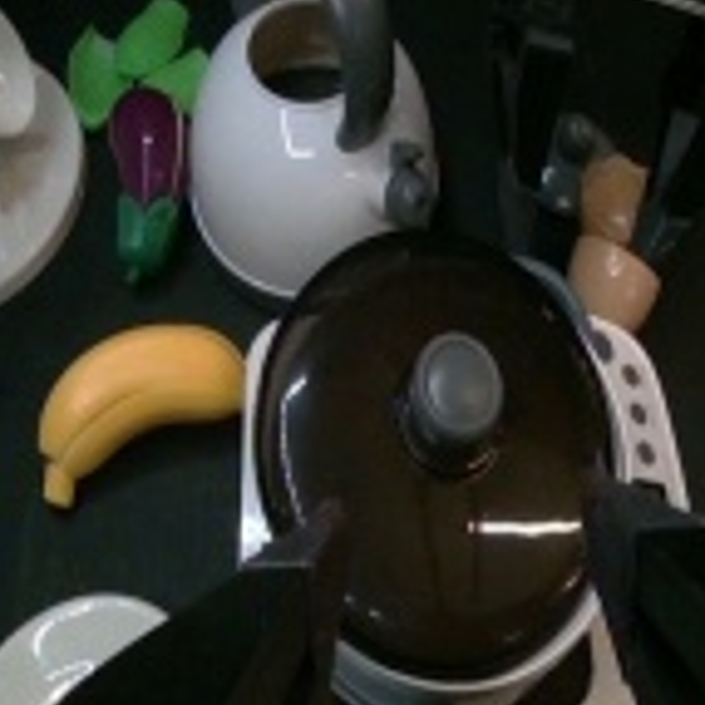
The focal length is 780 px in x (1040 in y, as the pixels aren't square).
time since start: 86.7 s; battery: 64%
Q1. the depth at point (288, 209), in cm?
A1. 33.4 centimetres from the camera.

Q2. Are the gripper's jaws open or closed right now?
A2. The gripper is open, with its jaws spread apart.

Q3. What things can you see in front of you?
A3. Kettle, lidded pot, banana, eggplant, plates

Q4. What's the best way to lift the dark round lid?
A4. Grip it by the grey knob in the center and lift it straight up.

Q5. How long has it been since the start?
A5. It has been 86.7 seconds since the start.

